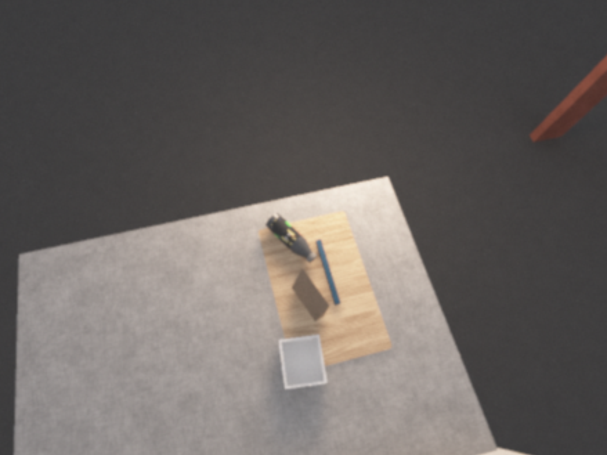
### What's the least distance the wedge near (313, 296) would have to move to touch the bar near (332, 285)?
4 centimetres.

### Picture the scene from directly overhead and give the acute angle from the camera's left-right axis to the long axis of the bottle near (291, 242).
45 degrees.

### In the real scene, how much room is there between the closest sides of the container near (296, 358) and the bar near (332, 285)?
10 centimetres.

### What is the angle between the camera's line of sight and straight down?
25 degrees.

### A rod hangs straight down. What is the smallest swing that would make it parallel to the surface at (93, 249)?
90 degrees.

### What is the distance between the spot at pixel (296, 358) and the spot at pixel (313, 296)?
17 centimetres.

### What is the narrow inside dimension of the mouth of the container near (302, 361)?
9 centimetres.

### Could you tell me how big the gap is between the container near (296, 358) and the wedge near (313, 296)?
4 centimetres.

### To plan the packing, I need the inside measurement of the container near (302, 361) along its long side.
11 centimetres.

